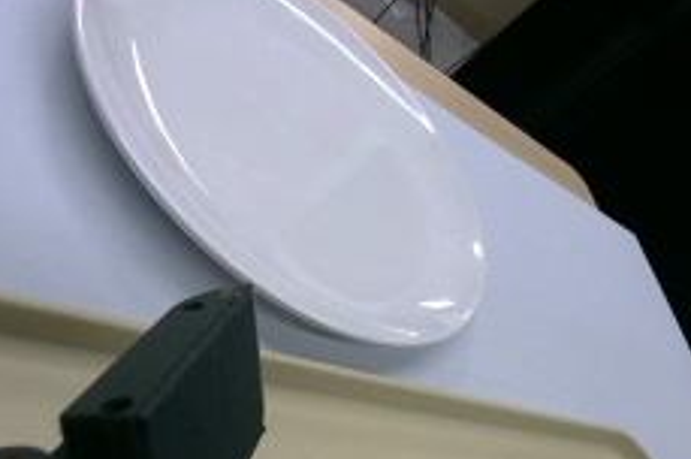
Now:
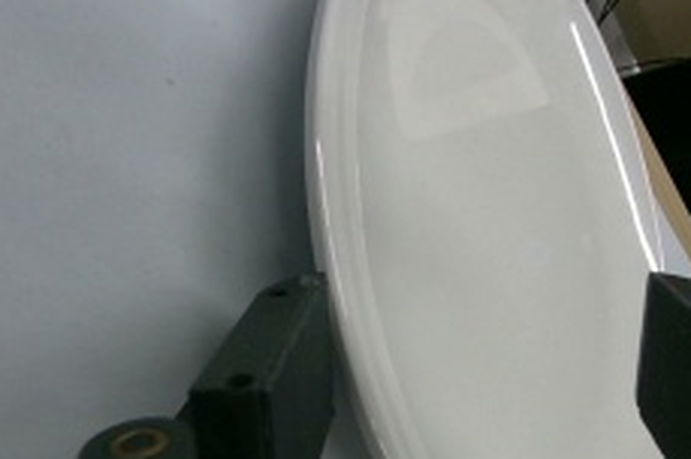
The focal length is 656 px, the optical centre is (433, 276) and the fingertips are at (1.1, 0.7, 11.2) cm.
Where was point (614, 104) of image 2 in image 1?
[356, 46]
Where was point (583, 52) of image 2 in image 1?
[305, 15]
